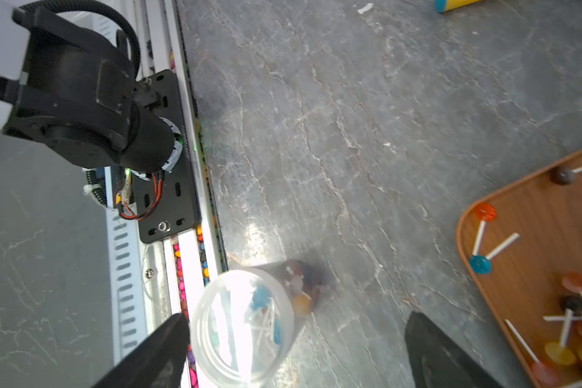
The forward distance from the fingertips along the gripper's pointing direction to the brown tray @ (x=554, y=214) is 11.8 cm.
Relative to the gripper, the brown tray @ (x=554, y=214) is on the right.
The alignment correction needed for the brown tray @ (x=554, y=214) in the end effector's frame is 21.7 cm to the right and 2.5 cm down.
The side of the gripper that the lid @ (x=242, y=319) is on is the left.
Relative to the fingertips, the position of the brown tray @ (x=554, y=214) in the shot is higher.
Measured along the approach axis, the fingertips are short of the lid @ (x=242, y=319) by 2.6 cm.
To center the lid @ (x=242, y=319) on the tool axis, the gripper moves 2.8 cm to the left and 2.9 cm down.
